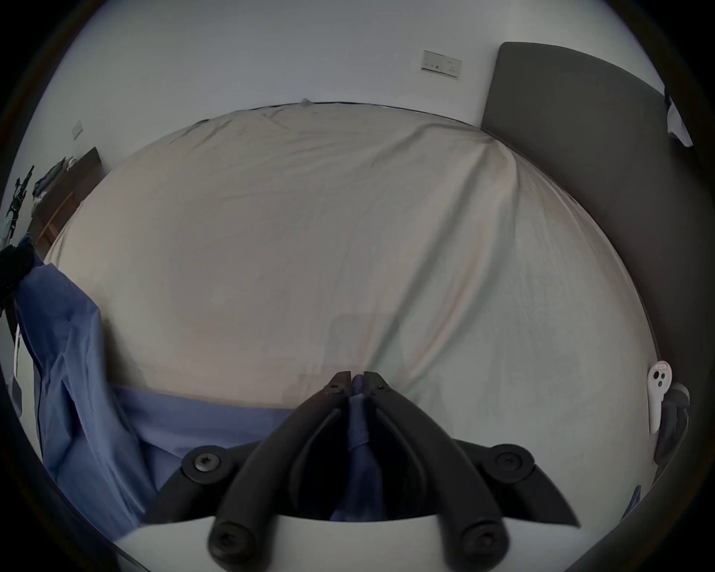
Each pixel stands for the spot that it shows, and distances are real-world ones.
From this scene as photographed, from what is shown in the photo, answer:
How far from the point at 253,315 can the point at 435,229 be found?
17.2cm

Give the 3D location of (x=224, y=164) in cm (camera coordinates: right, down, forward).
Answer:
(-19.2, -17.6, 23.3)

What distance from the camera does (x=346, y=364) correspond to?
11.4cm

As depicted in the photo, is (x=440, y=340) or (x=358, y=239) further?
(x=358, y=239)

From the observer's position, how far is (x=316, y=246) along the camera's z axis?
6.29 inches

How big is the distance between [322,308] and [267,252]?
65mm

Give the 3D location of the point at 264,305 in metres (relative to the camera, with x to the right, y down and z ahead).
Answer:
(-0.060, 0.013, 0.128)

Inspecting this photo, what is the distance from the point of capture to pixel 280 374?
107mm

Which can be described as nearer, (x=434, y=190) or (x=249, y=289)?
(x=249, y=289)

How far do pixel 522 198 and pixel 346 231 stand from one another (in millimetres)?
362

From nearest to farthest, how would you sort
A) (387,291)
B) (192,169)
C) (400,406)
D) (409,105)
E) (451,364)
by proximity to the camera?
(400,406) → (451,364) → (387,291) → (192,169) → (409,105)

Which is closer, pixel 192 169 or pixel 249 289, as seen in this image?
pixel 249 289

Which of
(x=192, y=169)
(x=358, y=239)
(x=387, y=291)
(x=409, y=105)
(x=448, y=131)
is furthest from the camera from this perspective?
(x=409, y=105)

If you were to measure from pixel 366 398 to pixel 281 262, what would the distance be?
0.109 meters

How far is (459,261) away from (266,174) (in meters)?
0.233

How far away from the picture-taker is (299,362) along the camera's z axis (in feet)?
0.366

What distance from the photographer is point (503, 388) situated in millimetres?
111

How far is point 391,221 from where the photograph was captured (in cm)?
18.7

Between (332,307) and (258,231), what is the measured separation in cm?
9.5

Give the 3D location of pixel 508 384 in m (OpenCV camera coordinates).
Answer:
(0.106, 0.069, 0.113)

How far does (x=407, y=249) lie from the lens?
0.169 meters

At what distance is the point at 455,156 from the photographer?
342 mm

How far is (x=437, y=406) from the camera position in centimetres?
10.4
